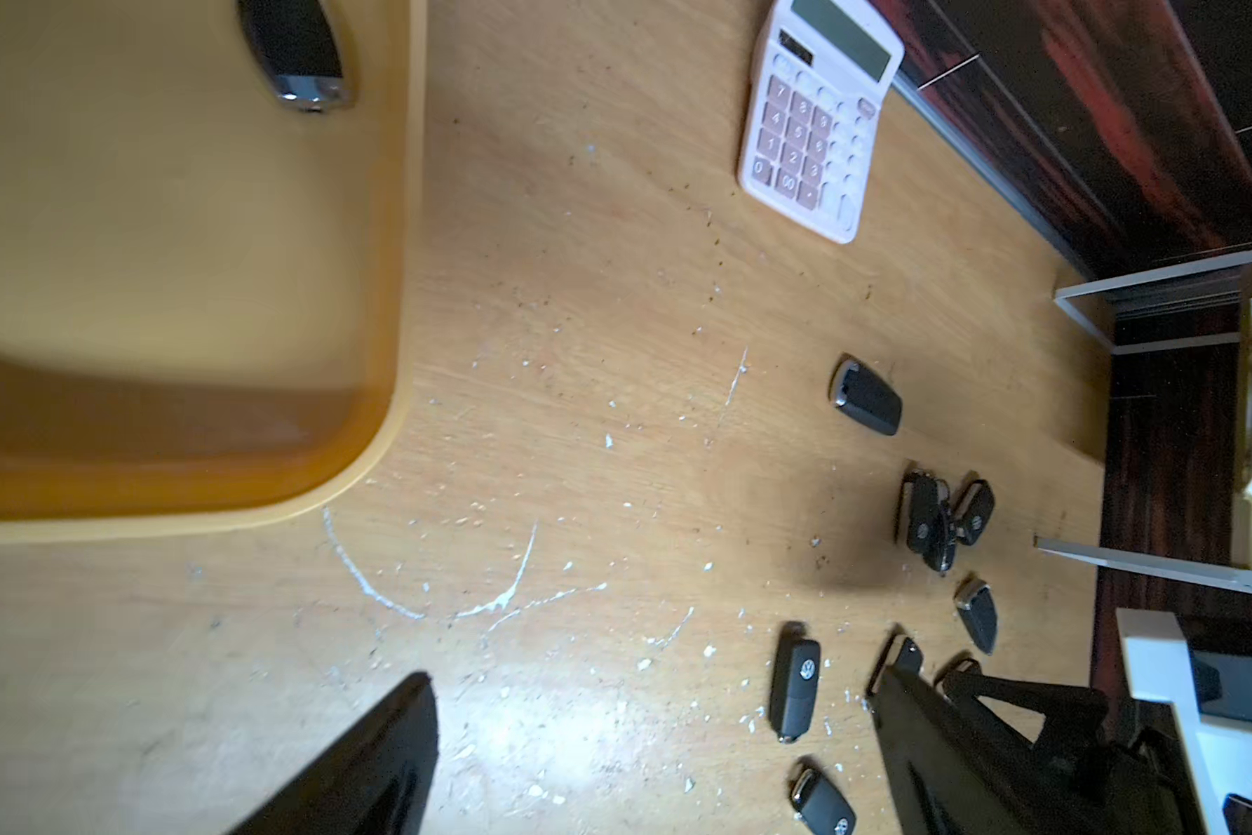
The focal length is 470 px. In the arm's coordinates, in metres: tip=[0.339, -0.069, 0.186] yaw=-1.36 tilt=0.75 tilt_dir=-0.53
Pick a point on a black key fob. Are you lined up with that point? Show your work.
Black key fob: pixel (818, 802)
Where the gripper would land if lowered vertically: (470, 546)
Gap right in the image ≈ 0.251 m
Gap up in the image ≈ -0.200 m
Image right, in the arm's axes = (cos(yaw), sin(yaw)) = (cos(-1.36), sin(-1.36)) = (0.209, -0.978)
Image up, in the arm's axes = (-sin(yaw), cos(yaw)) = (0.978, 0.209)
Move = gap right · image right + gap up · image up = 0.251 · (0.209, -0.978) + (-0.200) · (0.978, 0.209) = (-0.143, -0.287) m
New position = tip + move = (0.339, -0.069) + (-0.143, -0.287) = (0.196, -0.356) m
Length of the move = √((-0.143)² + (-0.287)²) = 0.321 m
Lined up (within 0.02 m)? 0.321 ≥ 0.02, so no
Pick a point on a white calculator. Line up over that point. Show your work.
White calculator: pixel (828, 48)
Where the gripper would land if lowered vertically: (470, 546)
Gap right in the image ≈ 0.234 m
Gap up in the image ≈ 0.324 m
Image right, in the arm's axes = (cos(yaw), sin(yaw)) = (cos(-1.36), sin(-1.36)) = (0.209, -0.978)
Image up, in the arm's axes = (-sin(yaw), cos(yaw)) = (0.978, 0.209)
Move = gap right · image right + gap up · image up = 0.234 · (0.209, -0.978) + 0.324 · (0.978, 0.209) = (0.366, -0.161) m
New position = tip + move = (0.339, -0.069) + (0.366, -0.161) = (0.705, -0.230) m
Length of the move = √(0.366² + (-0.161)²) = 0.400 m
Lined up already (within 0.02 m)? 0.400 ≥ 0.02, so no
